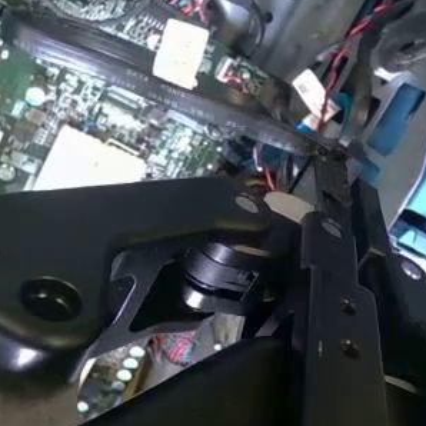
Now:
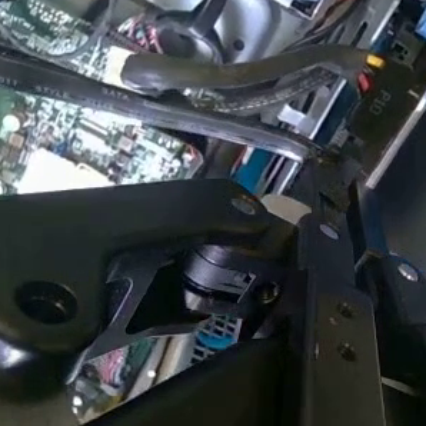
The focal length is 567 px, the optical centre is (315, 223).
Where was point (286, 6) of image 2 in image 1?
out of view
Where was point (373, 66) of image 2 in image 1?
out of view
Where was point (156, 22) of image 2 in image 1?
out of view
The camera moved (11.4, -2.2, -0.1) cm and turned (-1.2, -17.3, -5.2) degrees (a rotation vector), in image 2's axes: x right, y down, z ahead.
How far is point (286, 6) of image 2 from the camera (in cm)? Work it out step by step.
Same point in image 1: out of view, so can't triangulate
Depth by eye ≈ 19.9 cm
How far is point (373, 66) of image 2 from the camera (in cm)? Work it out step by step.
Same point in image 1: out of view, so can't triangulate
Depth by eye ≈ 15.1 cm
